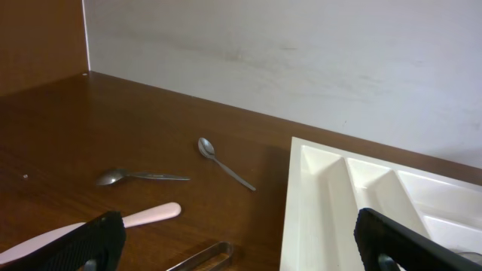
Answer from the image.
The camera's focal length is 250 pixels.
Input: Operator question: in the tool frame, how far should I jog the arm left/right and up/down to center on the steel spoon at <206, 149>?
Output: 2.5 inches to the left and 5.6 inches down
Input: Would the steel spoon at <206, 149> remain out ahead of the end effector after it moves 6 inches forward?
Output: yes
